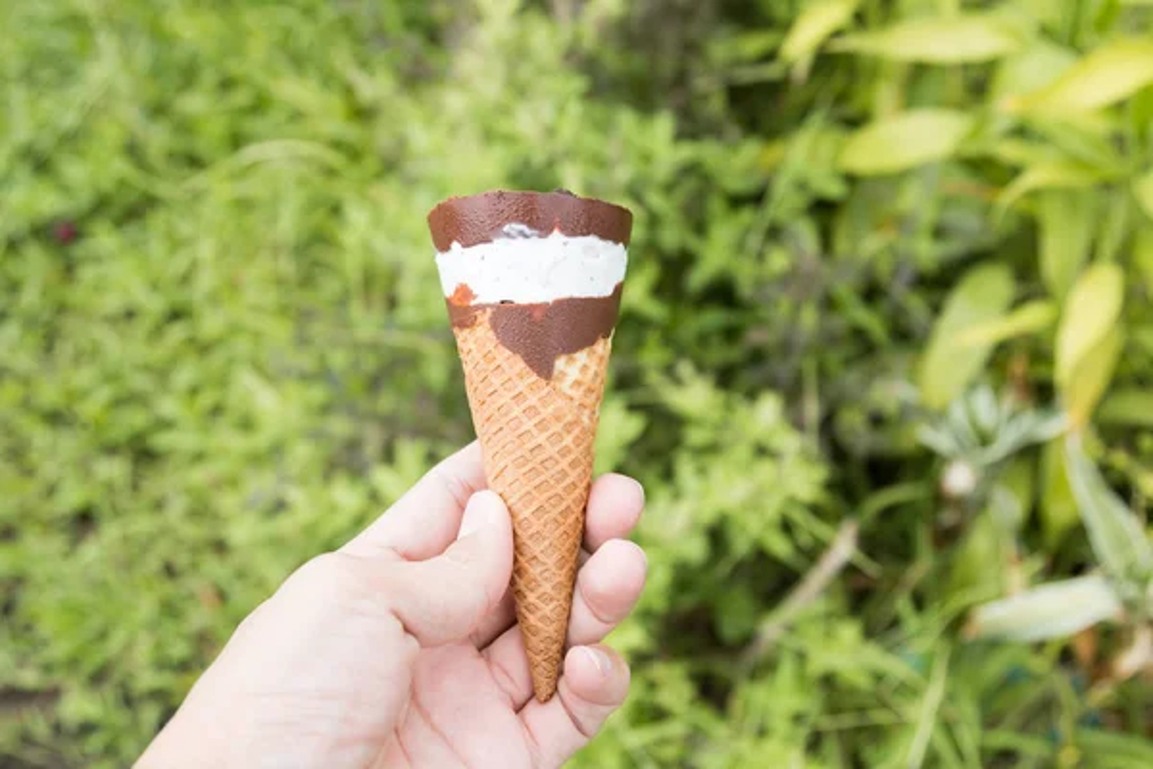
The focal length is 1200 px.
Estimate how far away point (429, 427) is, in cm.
46.3
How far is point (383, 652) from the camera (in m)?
0.293
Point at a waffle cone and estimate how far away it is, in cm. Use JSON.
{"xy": [539, 473], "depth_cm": 32.3}
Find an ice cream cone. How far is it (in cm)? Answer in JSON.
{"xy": [537, 377], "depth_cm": 31.1}
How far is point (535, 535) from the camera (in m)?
0.327
